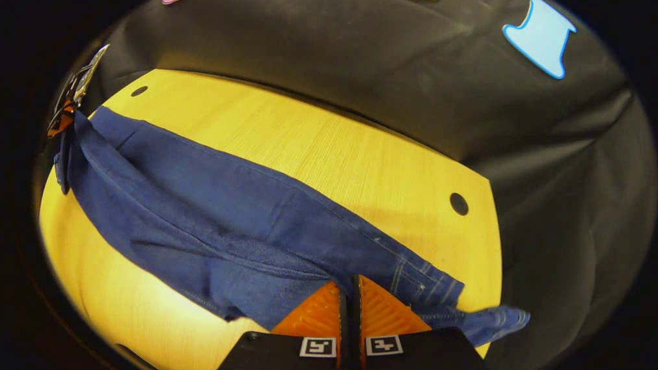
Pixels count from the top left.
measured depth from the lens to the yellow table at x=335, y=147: 13.3 inches
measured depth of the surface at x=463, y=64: 9.5 inches
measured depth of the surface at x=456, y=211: 12.9 inches
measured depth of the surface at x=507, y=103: 10.5 inches
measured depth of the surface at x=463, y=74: 10.2 inches
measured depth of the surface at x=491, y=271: 10.4 inches
